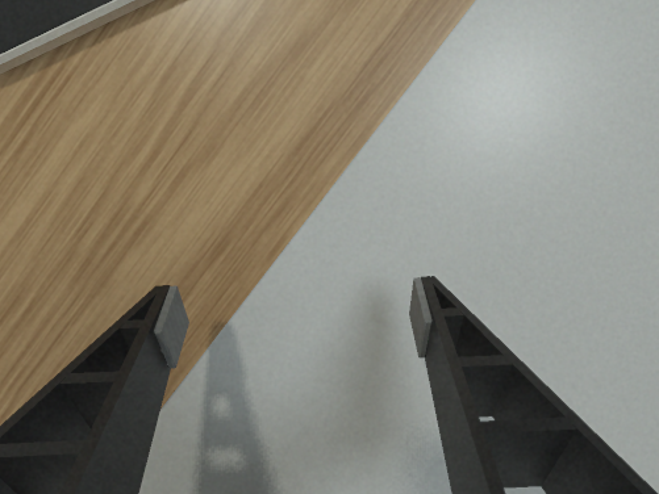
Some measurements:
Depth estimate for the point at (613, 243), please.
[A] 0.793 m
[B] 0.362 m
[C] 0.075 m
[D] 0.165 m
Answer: [D] 0.165 m
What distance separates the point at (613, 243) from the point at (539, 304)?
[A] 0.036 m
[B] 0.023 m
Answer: [A] 0.036 m
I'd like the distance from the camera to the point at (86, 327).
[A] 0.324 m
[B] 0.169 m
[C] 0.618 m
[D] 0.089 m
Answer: [B] 0.169 m
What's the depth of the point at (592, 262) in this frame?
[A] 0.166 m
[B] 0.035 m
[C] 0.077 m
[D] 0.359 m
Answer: [A] 0.166 m
